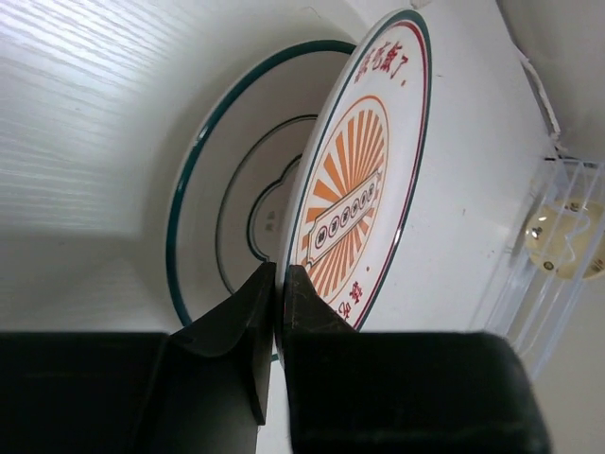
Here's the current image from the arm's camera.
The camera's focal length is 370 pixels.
ok so the spot at x=117, y=99 and the spot at x=316, y=200, which one is further away from the camera in this shot
Reply in plain English.
=> The spot at x=316, y=200.
How much farther from the viewer is the spot at x=439, y=96 than the spot at x=97, y=188? Reply in plain English.
=> Around 0.157 metres deeper.
How far is the spot at x=426, y=390 from me, looking through this camera? Reply in plain English.
=> The depth is 0.031 metres.
Range to the spot at x=433, y=133? Reply in plain English.
=> I'd say 0.306 metres.
Taking 0.2 metres as the threshold, is the spot at x=170, y=293 beyond it from the camera? Return a boolean.
=> false
what is distance between the spot at x=117, y=99 and the spot at x=316, y=200
Reply in plain English.
=> Close to 0.085 metres.
How far is the spot at x=170, y=293 to the spot at x=433, y=133? Reply in plain English.
=> roughly 0.246 metres
